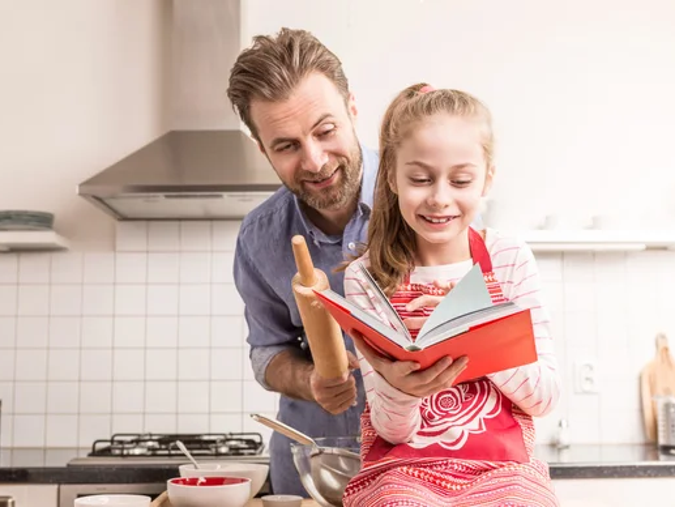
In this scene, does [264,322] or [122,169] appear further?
[122,169]

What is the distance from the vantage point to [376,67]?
11.2 feet

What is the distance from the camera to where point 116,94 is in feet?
11.2

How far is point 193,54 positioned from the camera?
3.31 metres

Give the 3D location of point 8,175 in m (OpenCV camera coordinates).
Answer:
(-1.26, -0.30, 3.38)

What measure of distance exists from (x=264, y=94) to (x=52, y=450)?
6.85 ft

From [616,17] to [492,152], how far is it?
94.3 inches

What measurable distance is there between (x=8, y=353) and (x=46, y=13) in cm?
132

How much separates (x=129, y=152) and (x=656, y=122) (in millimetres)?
2065

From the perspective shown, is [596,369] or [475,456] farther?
[596,369]

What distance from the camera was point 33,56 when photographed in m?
3.43

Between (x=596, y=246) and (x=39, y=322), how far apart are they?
211 cm

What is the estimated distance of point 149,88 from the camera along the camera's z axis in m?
3.41

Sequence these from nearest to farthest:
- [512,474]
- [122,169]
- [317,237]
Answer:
[512,474]
[317,237]
[122,169]

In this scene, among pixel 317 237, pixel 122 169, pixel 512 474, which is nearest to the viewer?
pixel 512 474

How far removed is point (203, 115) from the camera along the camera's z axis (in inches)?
129

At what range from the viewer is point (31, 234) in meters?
3.17

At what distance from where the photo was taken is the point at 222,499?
139cm

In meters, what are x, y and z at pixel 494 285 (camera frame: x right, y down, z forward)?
(0.25, 0.05, 1.39)

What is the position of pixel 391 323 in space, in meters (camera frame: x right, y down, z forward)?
(0.07, 0.10, 1.19)

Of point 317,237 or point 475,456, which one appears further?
point 317,237

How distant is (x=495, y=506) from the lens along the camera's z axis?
1.15 m

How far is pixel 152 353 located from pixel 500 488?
2330mm
